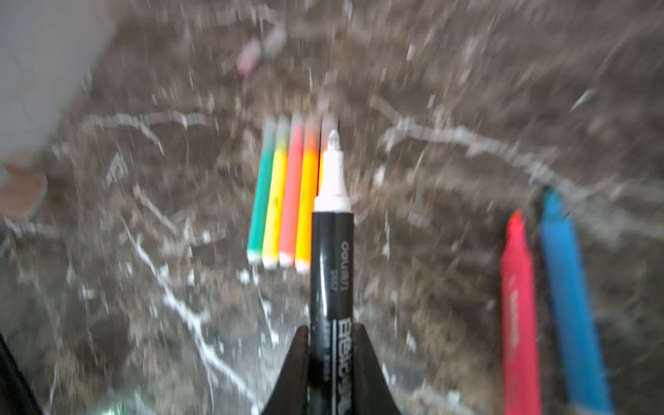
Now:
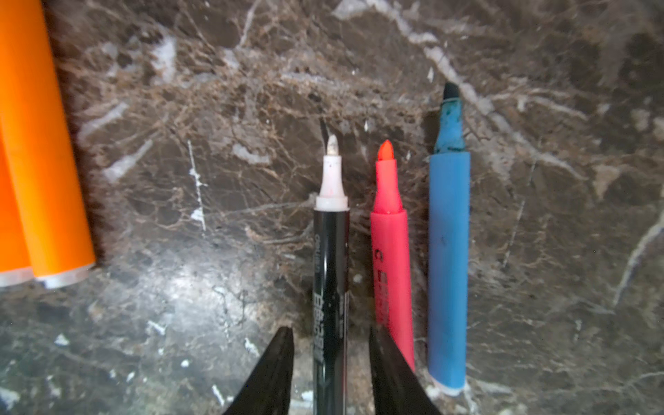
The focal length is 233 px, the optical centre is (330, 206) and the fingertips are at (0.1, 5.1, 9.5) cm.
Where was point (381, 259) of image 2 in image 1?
[509, 285]
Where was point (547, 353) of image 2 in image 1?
out of view
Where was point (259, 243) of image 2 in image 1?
[420, 270]
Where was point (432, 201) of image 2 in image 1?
[547, 254]
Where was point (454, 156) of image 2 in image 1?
[560, 225]
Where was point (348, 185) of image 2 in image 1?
[479, 240]
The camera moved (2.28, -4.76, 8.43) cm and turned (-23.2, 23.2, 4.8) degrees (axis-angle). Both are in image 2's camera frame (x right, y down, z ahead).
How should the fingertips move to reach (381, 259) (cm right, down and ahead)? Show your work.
In image 1: (509, 285)
Lens distortion: small
Corrected for the turn = (509, 285) rotated by (23.2, -23.2, -4.8) degrees = (387, 173)
Disparity in y = 173 − 259 = -86 px
Pixels from centre = 173 − 206 = -33 px
Depth = (focal length × move down − pixels from centre × move ahead) / disparity = (233 × (-4.76) − (-33) × 8.43) / (-86) = (-1109.08 − (-278.19)) / (-86) = -830.89 / (-86) = 9.7 cm
Right of the camera ≈ 2.1 cm
Down from the camera ≈ 2.0 cm
From the fingertips = (right, down, depth) − fingertips = (2.1, 2.0, 9.7) − (0.1, 5.1, 9.5) = (2.0, -3.1, 0.2) cm
Would closing now pinch that exact spot? no
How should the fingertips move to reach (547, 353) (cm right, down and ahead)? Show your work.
In image 1: out of view, so can't triangulate
Depth ≈ 11.8 cm
Right of the camera ≈ 11.0 cm
Down from the camera ≈ 7.0 cm
From the fingertips = (right, down, depth) − fingertips = (11.0, 7.0, 11.8) − (0.1, 5.1, 9.5) = (10.9, 1.9, 2.3) cm
Would closing now pinch that exact spot? no
